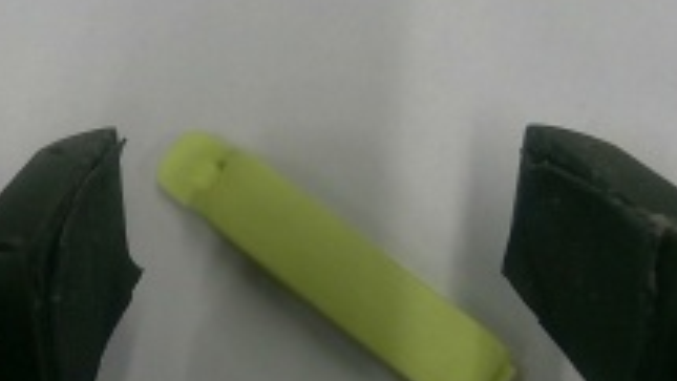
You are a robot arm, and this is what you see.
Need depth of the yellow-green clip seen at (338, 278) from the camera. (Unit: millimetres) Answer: I'd say 104 mm.
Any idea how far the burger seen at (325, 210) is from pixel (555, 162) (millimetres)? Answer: I can't find the burger in this picture.
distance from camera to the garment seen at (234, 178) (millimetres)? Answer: I don't see any garment in this image.
